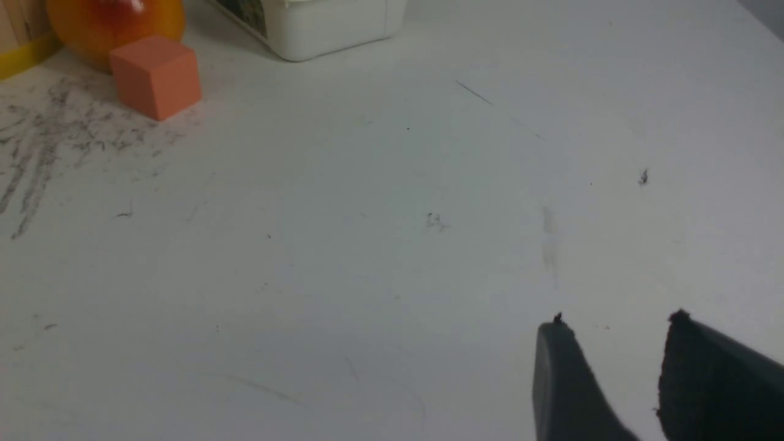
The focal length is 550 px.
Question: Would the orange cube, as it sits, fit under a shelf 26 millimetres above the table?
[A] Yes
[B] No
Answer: B

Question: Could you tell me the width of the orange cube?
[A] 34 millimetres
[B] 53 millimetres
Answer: B

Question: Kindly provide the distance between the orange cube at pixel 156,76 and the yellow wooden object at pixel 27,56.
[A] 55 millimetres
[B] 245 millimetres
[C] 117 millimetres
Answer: C

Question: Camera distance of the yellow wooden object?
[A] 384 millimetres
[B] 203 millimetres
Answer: A

